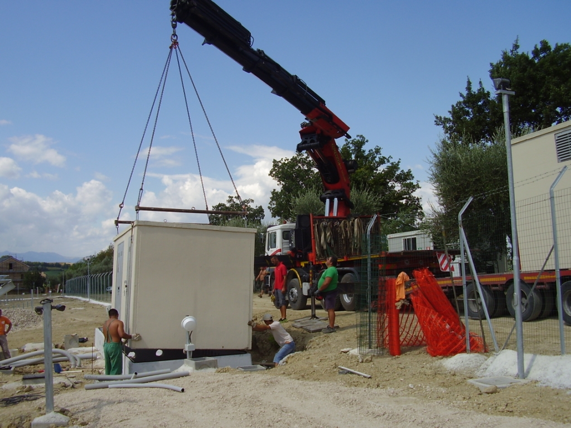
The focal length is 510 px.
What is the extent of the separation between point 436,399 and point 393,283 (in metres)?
2.96

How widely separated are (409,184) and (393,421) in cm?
3518

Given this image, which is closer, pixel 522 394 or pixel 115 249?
pixel 522 394

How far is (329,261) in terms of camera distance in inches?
448

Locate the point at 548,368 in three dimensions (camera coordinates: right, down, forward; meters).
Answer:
(3.18, 1.86, 6.22)

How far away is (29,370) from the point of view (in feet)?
33.9

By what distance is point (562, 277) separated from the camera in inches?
397

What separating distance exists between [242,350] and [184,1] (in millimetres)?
7371

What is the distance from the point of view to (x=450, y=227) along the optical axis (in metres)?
21.3

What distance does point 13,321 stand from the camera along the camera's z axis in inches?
877

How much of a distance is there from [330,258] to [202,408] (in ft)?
21.0

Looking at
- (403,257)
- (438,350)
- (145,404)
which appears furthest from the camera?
(403,257)

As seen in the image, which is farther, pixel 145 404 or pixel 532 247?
pixel 532 247

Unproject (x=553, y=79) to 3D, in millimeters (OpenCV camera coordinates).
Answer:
(13285, -6649, 25531)

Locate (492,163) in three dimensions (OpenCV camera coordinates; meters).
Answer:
(8.41, -2.05, 20.91)

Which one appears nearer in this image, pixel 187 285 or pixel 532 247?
pixel 187 285

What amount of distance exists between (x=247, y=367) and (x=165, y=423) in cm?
403

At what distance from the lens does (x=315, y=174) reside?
41250 millimetres

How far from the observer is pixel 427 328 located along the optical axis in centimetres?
813

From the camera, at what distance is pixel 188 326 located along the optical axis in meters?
8.49

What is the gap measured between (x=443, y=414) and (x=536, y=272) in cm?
599

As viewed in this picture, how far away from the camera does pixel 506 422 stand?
492cm

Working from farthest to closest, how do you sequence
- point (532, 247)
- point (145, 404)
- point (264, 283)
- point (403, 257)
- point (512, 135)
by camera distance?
point (512, 135) → point (264, 283) → point (403, 257) → point (532, 247) → point (145, 404)
